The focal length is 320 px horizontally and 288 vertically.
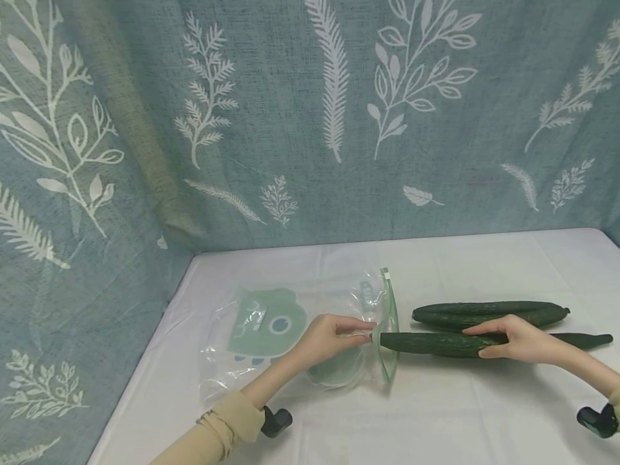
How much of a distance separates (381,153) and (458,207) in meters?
0.238

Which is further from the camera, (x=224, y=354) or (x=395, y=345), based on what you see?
(x=224, y=354)

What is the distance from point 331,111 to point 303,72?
74mm

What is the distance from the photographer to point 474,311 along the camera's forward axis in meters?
0.544

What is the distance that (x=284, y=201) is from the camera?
685 mm

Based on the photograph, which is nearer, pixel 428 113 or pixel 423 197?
pixel 428 113

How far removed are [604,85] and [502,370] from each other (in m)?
0.550

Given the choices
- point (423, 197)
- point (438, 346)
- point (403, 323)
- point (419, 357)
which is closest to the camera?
point (438, 346)

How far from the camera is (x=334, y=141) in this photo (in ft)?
1.847

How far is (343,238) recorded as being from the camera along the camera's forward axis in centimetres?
76.5

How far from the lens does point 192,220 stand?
72.2cm

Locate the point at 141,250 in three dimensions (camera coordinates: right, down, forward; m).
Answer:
(-0.271, 0.032, 0.578)

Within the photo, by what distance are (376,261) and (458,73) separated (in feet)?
1.436

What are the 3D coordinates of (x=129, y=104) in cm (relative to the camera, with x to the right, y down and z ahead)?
(-28.1, -22.5, 56.0)

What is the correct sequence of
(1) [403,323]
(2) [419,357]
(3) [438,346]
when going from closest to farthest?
(3) [438,346]
(2) [419,357]
(1) [403,323]

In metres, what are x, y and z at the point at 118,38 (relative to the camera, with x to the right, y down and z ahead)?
(-0.266, -0.304, 0.501)

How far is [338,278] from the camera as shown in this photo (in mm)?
690

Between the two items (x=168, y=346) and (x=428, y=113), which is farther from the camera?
(x=168, y=346)

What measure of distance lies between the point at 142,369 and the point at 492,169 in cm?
75.8

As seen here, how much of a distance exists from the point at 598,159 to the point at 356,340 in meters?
0.606

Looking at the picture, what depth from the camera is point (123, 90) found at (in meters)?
0.544

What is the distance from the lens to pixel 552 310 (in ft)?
1.674

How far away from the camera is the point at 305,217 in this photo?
0.715 meters
